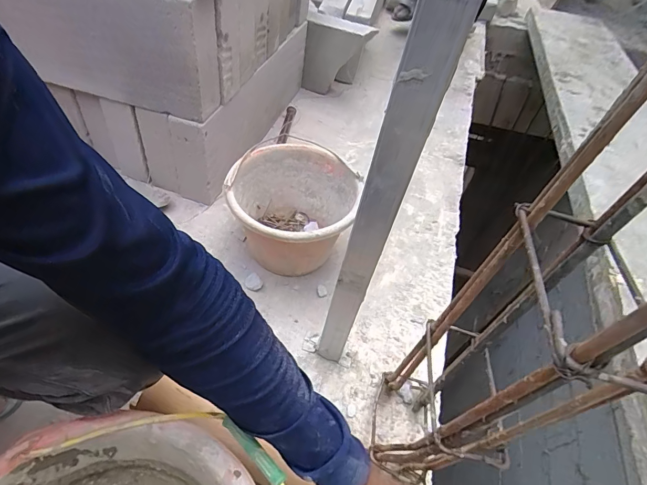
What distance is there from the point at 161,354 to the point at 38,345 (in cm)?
11.6

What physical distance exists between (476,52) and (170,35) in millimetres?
1230

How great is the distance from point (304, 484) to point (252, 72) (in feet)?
2.519

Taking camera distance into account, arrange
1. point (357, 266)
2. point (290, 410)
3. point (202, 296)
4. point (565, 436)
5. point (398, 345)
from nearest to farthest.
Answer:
point (202, 296) → point (290, 410) → point (357, 266) → point (398, 345) → point (565, 436)

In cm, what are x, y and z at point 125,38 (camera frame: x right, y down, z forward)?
(-33.0, -34.0, 61.6)

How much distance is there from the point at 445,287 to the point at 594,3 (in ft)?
5.878

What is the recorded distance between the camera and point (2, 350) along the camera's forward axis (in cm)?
30.0

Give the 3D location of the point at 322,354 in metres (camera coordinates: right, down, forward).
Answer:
(-0.004, 0.179, 0.624)

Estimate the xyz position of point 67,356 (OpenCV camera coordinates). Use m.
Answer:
(-0.217, 0.097, 0.309)

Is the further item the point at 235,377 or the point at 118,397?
the point at 118,397

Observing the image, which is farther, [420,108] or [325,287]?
[325,287]

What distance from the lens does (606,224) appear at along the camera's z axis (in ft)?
0.996

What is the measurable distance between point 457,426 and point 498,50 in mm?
1787

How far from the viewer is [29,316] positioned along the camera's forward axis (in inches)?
12.11

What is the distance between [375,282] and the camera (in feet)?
2.459

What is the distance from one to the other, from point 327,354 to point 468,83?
107.0cm

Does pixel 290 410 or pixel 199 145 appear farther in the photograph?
pixel 199 145

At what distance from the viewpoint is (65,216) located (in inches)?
8.22

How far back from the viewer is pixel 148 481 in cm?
38.9

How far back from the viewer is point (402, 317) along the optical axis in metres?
0.708

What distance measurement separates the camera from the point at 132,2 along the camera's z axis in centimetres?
56.9

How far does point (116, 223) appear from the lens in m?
0.230

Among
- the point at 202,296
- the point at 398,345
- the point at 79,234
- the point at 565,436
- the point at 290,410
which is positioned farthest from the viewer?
the point at 565,436
